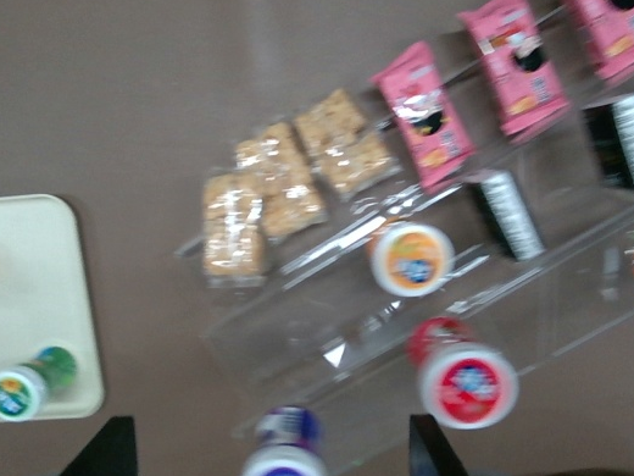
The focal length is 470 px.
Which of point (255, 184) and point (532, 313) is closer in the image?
point (255, 184)

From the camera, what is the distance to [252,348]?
541 millimetres

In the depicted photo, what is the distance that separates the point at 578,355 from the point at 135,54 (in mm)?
593

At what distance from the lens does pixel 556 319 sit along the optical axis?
0.527 m

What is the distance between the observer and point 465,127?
501 millimetres

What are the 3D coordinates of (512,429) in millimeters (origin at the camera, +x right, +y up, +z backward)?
(230, -224, -544)

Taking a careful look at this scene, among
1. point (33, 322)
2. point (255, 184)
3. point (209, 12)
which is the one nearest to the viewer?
point (255, 184)

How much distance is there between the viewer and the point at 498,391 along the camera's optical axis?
0.979 ft

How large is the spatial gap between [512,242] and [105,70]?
1.463 ft

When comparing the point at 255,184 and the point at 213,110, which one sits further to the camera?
the point at 213,110

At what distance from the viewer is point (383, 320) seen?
53.3cm

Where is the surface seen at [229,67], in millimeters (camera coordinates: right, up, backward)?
(-93, 180, -504)

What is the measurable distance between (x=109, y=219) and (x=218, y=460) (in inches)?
12.50

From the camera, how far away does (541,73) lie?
1.424ft

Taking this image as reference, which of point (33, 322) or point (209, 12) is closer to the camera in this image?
point (209, 12)

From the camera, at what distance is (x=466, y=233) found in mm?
516

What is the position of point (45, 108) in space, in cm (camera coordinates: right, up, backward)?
(-29.9, 14.3, -51.3)

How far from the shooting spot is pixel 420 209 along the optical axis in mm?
510

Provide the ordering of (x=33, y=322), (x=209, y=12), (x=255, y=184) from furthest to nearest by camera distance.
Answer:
(x=33, y=322) > (x=209, y=12) > (x=255, y=184)

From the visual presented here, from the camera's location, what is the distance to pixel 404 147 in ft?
1.630

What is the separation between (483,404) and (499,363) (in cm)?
2.9

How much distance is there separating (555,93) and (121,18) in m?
0.442

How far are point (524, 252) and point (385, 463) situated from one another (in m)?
0.324
